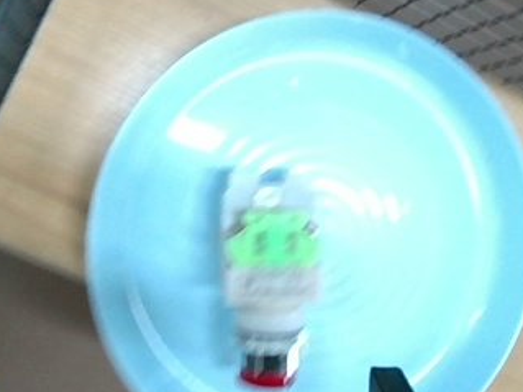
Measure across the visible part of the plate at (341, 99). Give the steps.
Real span ≈ 18.9 cm
Opposite edges: (106, 351), (515, 134)
Apparent span = √((515 − 106)² + (351 − 134)²) = 463 px
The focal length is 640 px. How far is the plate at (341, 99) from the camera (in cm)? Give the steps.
Distance = focal length × real span ÷ apparent span = 640 × 18.9 ÷ 463 = 26.1 cm
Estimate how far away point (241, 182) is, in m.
0.25
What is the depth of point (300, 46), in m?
0.26
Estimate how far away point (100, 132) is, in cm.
25.8
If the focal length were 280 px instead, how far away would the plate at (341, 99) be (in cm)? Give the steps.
Distance = focal length × real span ÷ apparent span = 280 × 18.9 ÷ 463 = 11.4 cm
